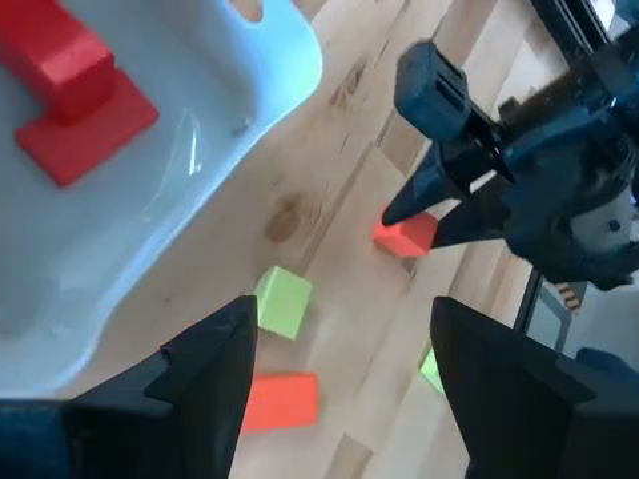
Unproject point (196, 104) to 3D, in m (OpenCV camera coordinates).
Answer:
(-0.073, -0.080, 0.254)

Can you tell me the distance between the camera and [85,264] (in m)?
0.214

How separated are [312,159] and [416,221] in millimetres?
83

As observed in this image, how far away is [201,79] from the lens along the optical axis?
0.257 metres

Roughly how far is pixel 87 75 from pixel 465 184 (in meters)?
0.193

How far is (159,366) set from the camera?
0.067m

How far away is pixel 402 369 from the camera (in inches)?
12.88

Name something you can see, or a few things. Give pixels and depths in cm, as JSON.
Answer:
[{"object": "orange-red bar", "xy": [280, 401], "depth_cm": 25.0}, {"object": "yellow-green cube", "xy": [281, 302], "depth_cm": 25.5}]

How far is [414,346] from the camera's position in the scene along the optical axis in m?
0.336

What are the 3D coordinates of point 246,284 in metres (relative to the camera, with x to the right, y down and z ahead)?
(-0.044, 0.027, 0.263)

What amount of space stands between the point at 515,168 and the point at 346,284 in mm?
134

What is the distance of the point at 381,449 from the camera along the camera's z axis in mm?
310

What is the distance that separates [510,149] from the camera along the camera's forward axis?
22.1 centimetres

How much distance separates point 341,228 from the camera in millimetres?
307

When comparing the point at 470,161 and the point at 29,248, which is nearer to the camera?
the point at 29,248

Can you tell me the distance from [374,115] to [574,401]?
298 millimetres

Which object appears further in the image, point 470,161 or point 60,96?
point 470,161

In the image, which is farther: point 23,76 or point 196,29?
point 196,29
